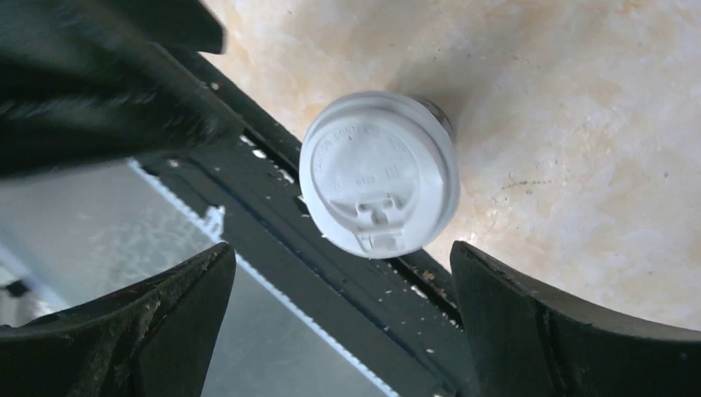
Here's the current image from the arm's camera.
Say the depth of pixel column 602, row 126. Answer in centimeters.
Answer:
roughly 23cm
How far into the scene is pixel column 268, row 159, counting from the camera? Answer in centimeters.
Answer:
roughly 33cm
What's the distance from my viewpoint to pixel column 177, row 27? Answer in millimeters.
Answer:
roughly 165mm
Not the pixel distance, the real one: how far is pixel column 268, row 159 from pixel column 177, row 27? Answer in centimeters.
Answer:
roughly 17cm
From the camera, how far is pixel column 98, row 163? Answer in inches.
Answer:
roughly 5in
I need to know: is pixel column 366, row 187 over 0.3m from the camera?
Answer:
no
